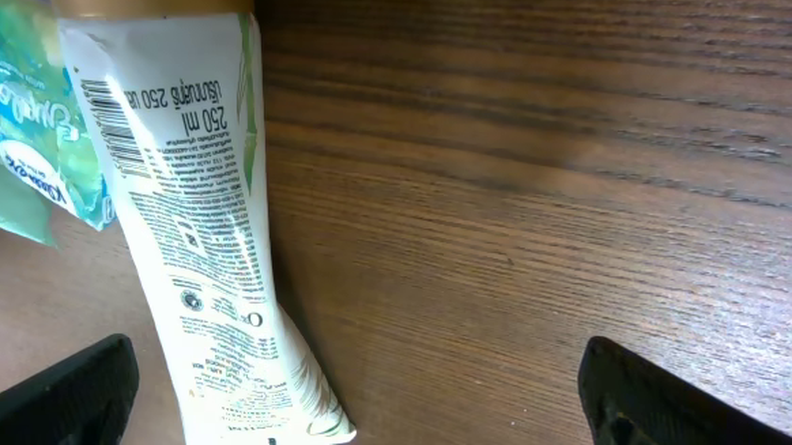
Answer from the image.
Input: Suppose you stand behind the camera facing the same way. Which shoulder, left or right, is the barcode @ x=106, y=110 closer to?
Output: Left.
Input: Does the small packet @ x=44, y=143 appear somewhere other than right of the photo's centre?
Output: Yes.
